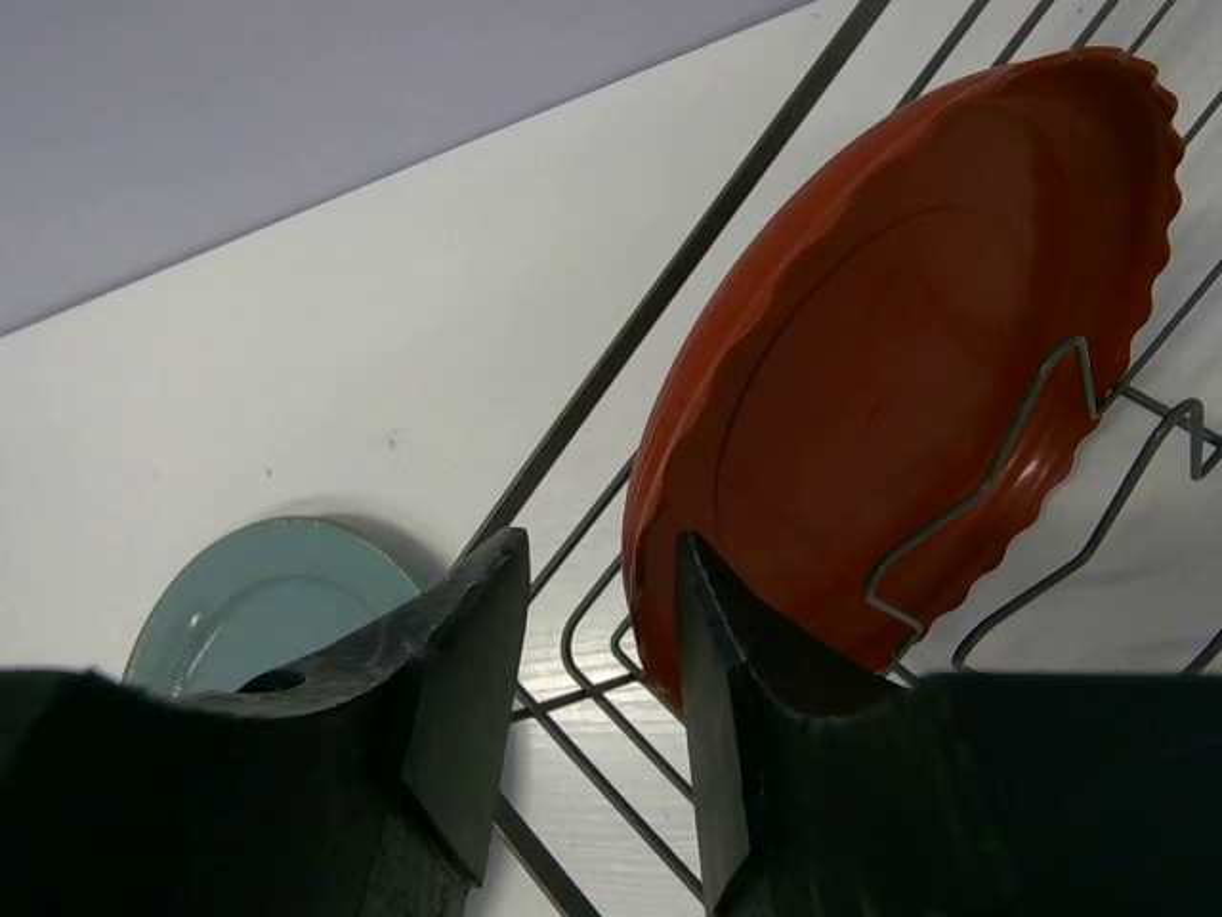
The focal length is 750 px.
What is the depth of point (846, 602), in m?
0.203
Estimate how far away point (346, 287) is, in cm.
39.2
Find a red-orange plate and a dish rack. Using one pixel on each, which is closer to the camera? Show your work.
Red-orange plate: at (854, 371), depth ≈ 16.8 cm
Dish rack: at (1177, 421), depth ≈ 22.8 cm
Compare the depths: 16.8 < 22.8
Closer: red-orange plate
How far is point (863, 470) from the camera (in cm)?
18.5
